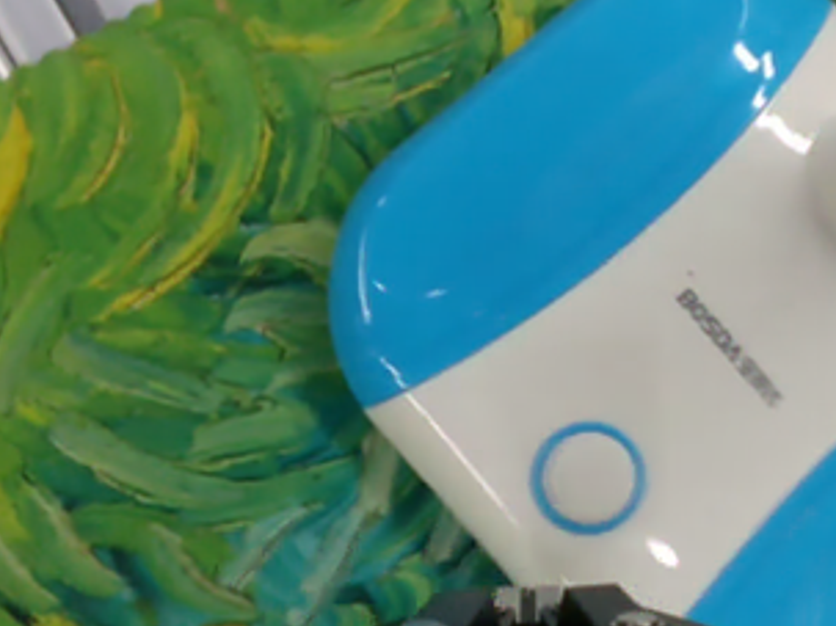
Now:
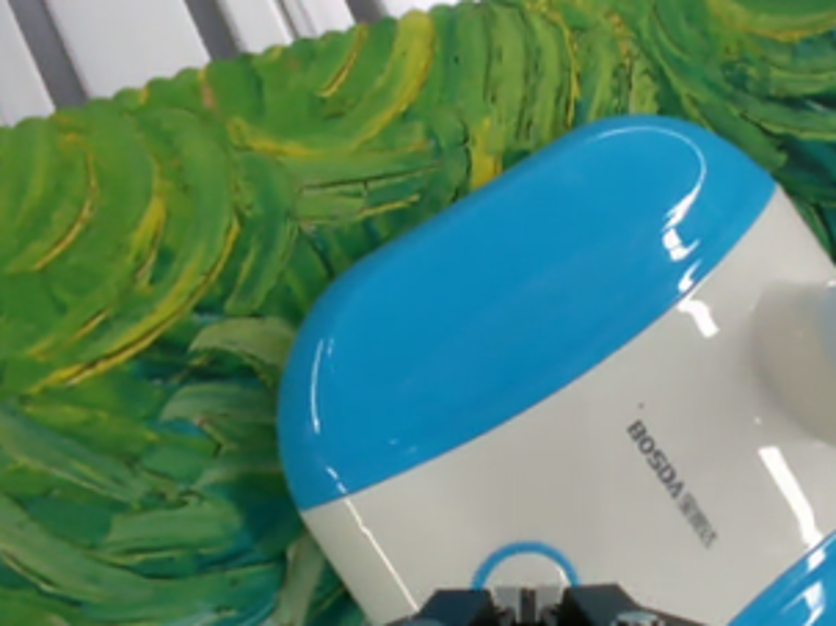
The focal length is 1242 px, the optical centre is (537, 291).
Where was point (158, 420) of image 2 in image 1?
[222, 332]
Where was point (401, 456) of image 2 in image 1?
[450, 348]
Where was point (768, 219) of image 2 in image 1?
[822, 48]
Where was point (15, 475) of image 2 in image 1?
[97, 400]
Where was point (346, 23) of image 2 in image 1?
out of view
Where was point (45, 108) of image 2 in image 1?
[66, 38]
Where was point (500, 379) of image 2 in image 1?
[543, 260]
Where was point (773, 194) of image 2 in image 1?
[829, 18]
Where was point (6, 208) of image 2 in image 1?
[45, 144]
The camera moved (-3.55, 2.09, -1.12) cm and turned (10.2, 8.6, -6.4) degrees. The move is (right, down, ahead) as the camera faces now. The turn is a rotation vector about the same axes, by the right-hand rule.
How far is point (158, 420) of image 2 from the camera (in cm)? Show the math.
In image 1: (222, 332)
Lens distortion: small
Corrected for the turn = (222, 332) rotated by (-10.2, -8.6, 6.4) degrees = (-10, 516)
Disparity in x = -10 − 158 = -168 px
Pixels from centre = -10 − 537 = -547 px
Depth = (focal length × move right − pixels from centre × move ahead) / disparity = (1242 × (-3.55) − (-547) × (-1.12)) / (-168) = (-4409.1 − 612.64) / (-168) = -5021.74 / (-168) = 29.9 cm
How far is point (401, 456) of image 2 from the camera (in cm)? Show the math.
In image 1: (450, 348)
Lens distortion: small
Corrected for the turn = (450, 348) rotated by (-10.2, -8.6, 6.4) degrees = (236, 556)
Disparity in x = 236 − 401 = -165 px
Pixels from centre = 236 − 537 = -301 px
Depth = (focal length × move right − pixels from centre × move ahead) / disparity = (1242 × (-3.55) − (-301) × (-1.12)) / (-165) = (-4409.1 − 337.12) / (-165) = -4746.22 / (-165) = 28.8 cm
